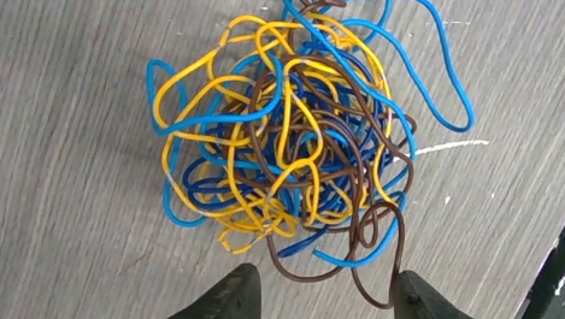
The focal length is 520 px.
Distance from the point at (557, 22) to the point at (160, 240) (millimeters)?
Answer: 191
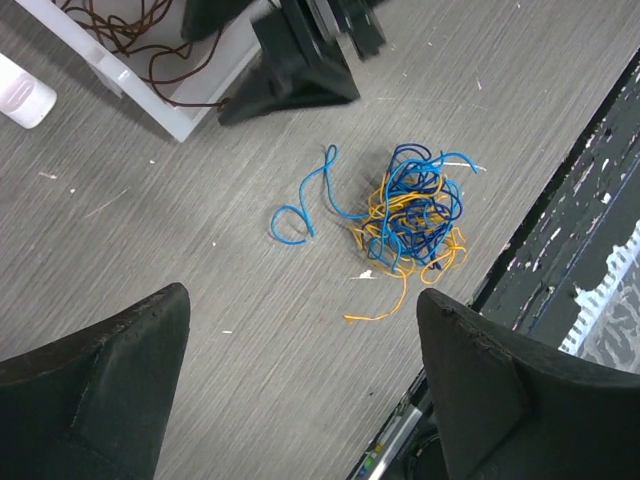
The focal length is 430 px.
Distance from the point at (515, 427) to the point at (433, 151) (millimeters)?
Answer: 317
